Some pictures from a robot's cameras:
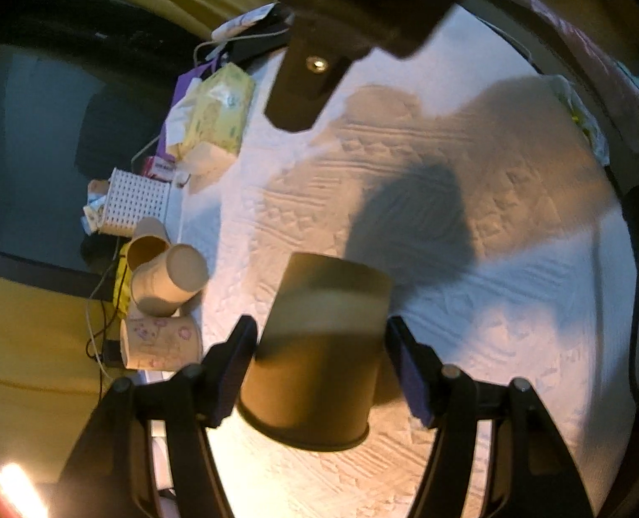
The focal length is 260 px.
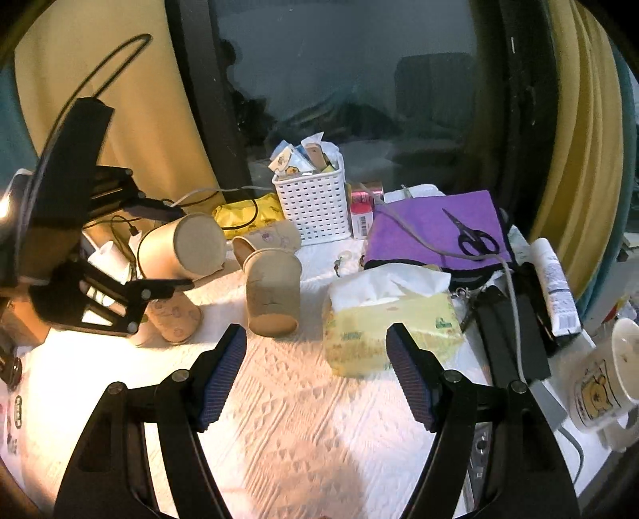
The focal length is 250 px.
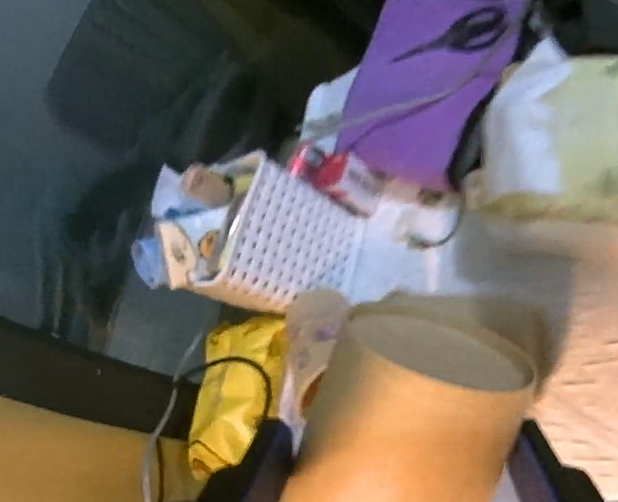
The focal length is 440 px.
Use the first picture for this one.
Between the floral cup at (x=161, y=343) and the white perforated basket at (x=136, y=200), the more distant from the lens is the white perforated basket.
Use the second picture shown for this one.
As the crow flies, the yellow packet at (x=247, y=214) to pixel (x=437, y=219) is 11.6 inches.
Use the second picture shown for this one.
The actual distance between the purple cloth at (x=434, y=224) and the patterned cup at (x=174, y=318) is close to 14.5 inches.
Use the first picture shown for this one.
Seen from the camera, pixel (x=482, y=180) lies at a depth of 4.5 inches.
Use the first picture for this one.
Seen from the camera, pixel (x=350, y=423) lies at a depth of 3.5 inches.
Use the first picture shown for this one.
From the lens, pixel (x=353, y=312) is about 3.9 inches away.
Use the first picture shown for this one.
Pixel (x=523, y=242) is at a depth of 3.8 inches.
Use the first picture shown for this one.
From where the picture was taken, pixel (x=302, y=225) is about 7.2 inches away.
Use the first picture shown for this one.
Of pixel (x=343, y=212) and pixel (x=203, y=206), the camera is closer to pixel (x=343, y=212).
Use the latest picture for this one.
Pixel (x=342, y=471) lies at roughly 3.6 inches from the camera.
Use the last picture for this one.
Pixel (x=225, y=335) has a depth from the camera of 13.8 inches.
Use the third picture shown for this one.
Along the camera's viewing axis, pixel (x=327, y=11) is 27.5 inches out.
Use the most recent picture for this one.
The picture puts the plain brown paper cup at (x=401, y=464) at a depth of 3.3 inches.
